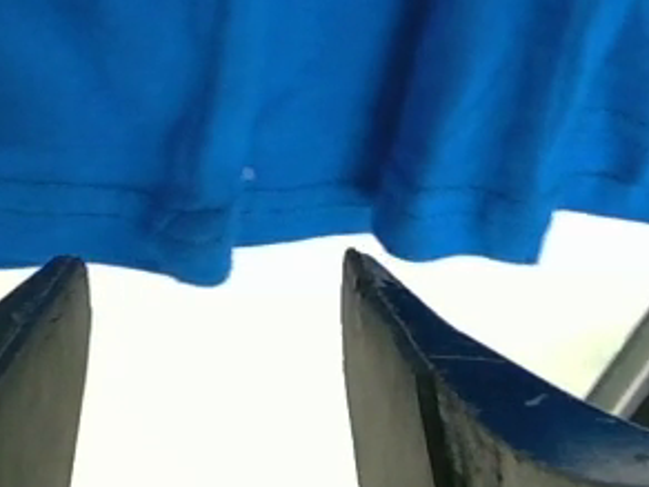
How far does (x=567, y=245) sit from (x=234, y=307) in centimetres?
10.0

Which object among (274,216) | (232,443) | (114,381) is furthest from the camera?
(232,443)

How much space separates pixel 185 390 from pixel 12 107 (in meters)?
0.11

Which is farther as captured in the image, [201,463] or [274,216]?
[201,463]

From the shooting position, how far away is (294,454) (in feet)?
0.93

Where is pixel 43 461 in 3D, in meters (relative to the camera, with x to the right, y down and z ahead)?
(-0.035, 0.027, 0.108)

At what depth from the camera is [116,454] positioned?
0.25m

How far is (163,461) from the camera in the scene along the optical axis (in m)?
0.26

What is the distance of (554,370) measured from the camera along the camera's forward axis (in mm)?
306

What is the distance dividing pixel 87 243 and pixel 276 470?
0.451ft

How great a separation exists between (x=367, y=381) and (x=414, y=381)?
29mm

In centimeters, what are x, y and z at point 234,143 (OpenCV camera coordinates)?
(-1.8, -2.0, 17.0)

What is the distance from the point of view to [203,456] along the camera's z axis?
266 millimetres

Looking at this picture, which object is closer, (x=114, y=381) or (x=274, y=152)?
(x=274, y=152)

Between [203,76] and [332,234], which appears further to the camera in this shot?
[332,234]

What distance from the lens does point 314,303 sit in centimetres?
23.6

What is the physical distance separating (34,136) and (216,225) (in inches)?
1.65

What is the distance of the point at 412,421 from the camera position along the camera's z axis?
3.78 inches

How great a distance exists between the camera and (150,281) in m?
0.21

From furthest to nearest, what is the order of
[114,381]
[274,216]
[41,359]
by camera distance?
1. [114,381]
2. [274,216]
3. [41,359]

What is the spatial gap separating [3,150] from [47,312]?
5.7 centimetres

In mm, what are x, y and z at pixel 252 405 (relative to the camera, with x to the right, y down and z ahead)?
(-22, 47, 257)

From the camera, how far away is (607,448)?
75mm
